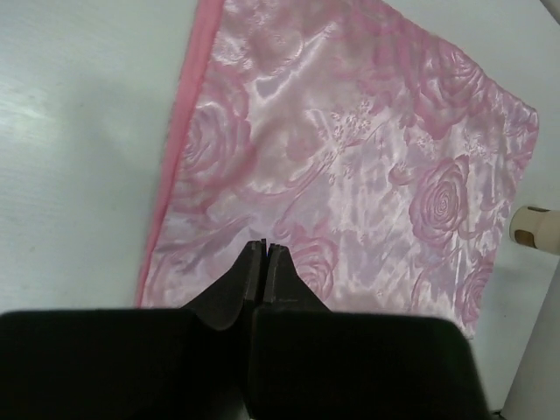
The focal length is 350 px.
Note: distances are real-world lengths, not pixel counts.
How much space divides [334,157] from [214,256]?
162 millimetres

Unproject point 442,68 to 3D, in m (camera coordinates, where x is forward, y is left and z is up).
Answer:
(0.405, -0.193, 0.172)

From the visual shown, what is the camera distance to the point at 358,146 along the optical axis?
37.5 centimetres

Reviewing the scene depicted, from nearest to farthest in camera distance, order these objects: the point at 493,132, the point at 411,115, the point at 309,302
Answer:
the point at 309,302 < the point at 411,115 < the point at 493,132

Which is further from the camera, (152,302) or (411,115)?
(411,115)

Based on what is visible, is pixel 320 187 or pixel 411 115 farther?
pixel 411 115

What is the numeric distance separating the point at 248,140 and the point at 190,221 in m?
0.091

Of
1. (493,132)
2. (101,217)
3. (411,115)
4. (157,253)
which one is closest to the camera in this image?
(101,217)

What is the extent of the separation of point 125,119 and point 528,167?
24.73 inches

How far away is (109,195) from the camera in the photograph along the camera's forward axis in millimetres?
277

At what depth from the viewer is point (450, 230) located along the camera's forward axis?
50.2 centimetres

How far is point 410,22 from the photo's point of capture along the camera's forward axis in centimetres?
37.4

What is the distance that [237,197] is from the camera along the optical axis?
32.5 cm

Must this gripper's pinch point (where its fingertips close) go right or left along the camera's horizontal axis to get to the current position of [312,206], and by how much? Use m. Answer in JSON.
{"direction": "right", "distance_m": 0.041}

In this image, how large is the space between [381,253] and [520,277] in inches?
16.02

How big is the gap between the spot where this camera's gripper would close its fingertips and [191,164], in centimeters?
17.5

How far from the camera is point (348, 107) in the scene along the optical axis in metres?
0.357

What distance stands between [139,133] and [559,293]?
0.919m

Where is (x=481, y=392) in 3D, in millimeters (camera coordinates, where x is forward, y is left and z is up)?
(29, -17, -15)

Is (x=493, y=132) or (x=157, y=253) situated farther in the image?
(x=493, y=132)

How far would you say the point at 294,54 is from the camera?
0.319 metres

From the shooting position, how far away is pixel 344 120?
0.358 m

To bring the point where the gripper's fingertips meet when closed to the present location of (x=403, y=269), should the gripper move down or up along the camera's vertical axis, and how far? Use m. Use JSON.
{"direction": "down", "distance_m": 0.060}

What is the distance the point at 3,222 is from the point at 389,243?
1.274 ft

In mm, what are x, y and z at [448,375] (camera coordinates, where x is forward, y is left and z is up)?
(30, -15, -14)

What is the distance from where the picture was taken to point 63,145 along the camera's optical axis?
0.255 meters

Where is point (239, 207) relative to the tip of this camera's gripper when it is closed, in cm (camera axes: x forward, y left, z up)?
(17.9, 3.3, 2.2)
